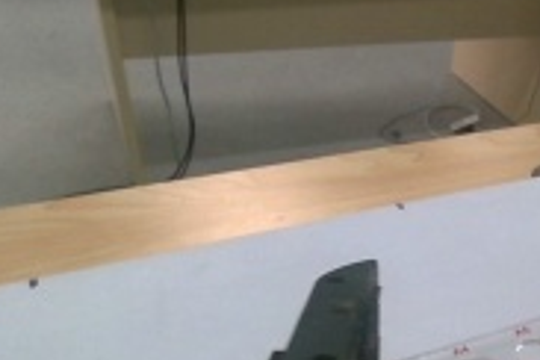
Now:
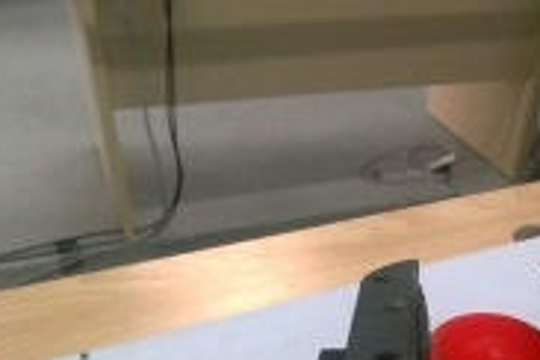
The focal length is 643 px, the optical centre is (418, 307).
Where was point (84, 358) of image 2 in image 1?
[32, 285]
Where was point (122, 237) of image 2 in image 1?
hidden
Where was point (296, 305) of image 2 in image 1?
[280, 235]
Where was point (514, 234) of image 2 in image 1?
[533, 171]
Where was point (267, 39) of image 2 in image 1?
out of view
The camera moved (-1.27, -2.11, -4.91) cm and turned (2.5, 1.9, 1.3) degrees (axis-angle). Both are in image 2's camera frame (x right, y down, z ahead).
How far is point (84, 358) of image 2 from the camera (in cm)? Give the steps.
Match in image 1: (32, 285)
Lens distortion: small
With the camera's turn undone = (32, 285) rotated by (-2.5, -1.9, -1.3) degrees = (2, 322)
Parallax in x = 2 − 84 = -82 px
Pixels from centre = 2 − 418 = -416 px
Depth = (focal length × move right − pixels from centre × move ahead) ÷ parallax = (643 × (-1.27) − (-416) × (-4.91)) ÷ (-82) = (-816.61 − 2042.56) ÷ (-82) = -2859.17 ÷ (-82) = 34.9 cm
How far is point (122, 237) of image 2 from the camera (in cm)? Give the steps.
Match in image 1: hidden, so can't triangulate
Depth ≈ 161.1 cm
